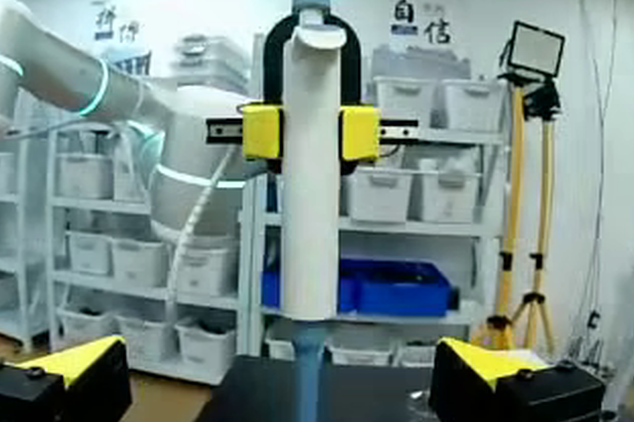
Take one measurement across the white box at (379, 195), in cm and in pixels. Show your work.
Physical size ≈ 23.0 cm
Opposite edges: (379, 168), (379, 221)
Size in pixels = 221 − 168 = 53 px
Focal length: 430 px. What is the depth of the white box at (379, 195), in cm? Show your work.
Depth = focal length × physical size / size in pixels = 430 × 23.0 / 53 = 186.6 cm
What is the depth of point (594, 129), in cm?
216.1
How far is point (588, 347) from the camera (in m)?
2.134
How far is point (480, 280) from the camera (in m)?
2.184
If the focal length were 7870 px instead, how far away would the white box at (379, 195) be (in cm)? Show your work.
Depth = focal length × physical size / size in pixels = 7870 × 23.0 / 53 = 3415.3 cm
